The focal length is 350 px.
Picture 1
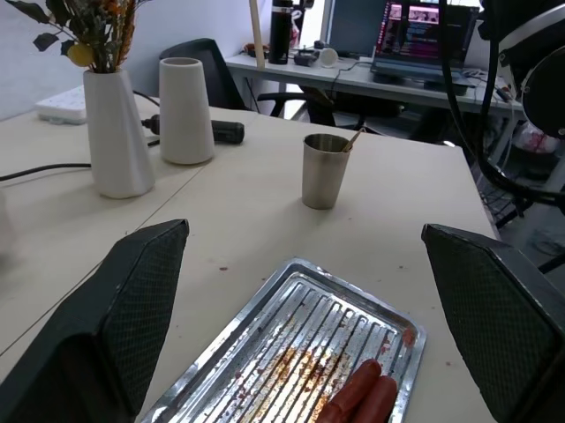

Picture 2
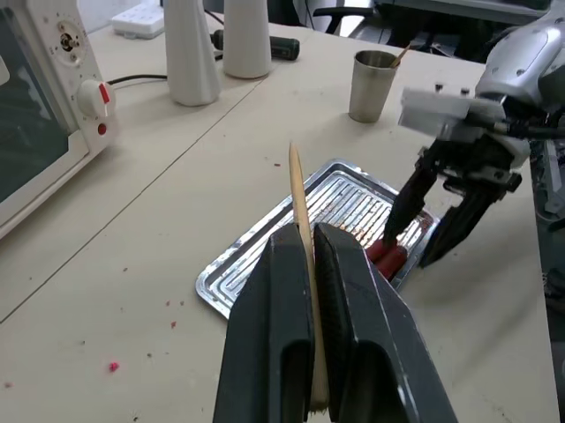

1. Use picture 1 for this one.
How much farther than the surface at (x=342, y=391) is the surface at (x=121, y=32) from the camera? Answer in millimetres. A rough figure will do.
125 millimeters
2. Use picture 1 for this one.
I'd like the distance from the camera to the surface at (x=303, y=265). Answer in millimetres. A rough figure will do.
344 millimeters
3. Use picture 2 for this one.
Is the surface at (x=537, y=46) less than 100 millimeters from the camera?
nope
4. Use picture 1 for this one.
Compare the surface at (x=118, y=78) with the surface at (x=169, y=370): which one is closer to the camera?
the surface at (x=169, y=370)
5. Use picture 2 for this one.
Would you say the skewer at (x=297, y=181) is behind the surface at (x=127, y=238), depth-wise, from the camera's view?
nope
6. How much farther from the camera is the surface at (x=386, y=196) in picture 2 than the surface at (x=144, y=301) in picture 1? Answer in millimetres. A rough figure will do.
311 millimeters
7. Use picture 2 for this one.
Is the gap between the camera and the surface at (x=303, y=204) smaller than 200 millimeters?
yep
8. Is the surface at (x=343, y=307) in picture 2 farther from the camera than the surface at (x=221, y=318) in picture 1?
nope
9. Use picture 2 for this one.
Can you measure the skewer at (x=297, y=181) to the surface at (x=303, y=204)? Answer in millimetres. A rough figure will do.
26 millimeters
